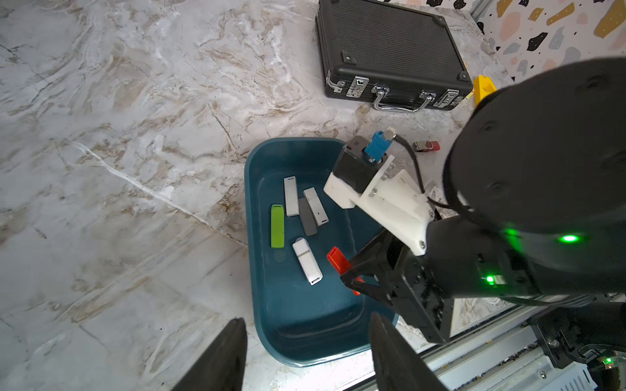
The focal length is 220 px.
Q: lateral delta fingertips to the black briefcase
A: right: 6 inches
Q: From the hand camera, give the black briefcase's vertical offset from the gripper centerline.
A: up: 5 inches
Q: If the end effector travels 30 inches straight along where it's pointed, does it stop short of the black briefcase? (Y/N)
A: N
